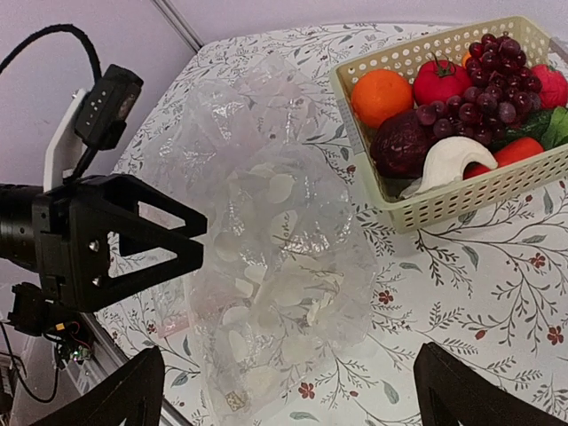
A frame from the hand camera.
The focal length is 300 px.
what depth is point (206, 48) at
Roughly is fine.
Around 735 millimeters.
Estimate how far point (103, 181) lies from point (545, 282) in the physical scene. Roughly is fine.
Around 387 millimeters.
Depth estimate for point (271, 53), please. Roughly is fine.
Around 567 millimeters.
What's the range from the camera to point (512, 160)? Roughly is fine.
Around 229 millimeters.
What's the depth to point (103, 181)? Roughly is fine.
Around 185 millimeters.
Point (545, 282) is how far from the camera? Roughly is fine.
Around 210 millimeters.
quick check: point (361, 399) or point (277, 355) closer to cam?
Point (361, 399).
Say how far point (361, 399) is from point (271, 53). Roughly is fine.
Around 608 millimeters.
